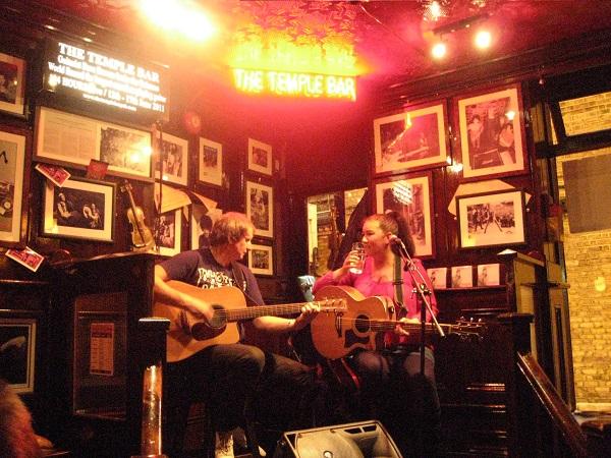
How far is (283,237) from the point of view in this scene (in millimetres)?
6617

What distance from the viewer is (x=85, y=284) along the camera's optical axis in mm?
3771

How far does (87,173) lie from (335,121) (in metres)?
3.12

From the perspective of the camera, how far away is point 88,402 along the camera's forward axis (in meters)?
3.75

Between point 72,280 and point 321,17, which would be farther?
point 321,17

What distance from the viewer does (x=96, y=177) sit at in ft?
15.0

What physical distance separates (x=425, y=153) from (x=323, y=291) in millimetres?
2278

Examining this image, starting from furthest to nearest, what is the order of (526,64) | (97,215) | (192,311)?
(526,64) → (97,215) → (192,311)

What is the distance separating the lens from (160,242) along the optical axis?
5.12 m

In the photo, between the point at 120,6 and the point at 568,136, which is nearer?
the point at 120,6

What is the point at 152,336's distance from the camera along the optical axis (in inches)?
103

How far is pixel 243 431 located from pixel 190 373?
0.64m

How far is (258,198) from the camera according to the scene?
20.8ft

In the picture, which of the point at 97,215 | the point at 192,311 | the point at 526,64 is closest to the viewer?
the point at 192,311

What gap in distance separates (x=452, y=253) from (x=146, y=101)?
3.25m

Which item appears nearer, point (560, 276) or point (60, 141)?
point (60, 141)

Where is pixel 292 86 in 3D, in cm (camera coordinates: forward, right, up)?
(584, -13, 148)

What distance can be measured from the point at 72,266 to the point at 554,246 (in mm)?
4403

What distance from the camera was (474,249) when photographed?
554cm

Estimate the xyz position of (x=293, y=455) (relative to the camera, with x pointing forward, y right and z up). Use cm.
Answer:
(291, -6, -117)

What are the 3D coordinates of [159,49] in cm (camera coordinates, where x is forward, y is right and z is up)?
(515, -133, 164)

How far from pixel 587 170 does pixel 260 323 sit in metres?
3.63

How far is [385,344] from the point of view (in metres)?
4.07
